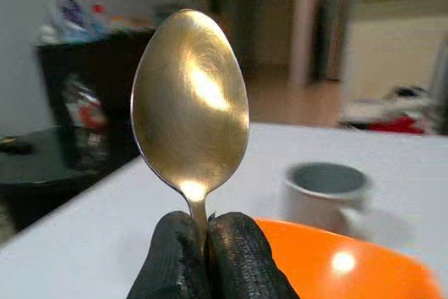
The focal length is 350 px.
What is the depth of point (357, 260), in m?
0.262
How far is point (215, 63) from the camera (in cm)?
11.7
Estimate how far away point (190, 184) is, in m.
0.114
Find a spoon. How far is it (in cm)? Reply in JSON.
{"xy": [189, 107], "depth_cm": 11.4}
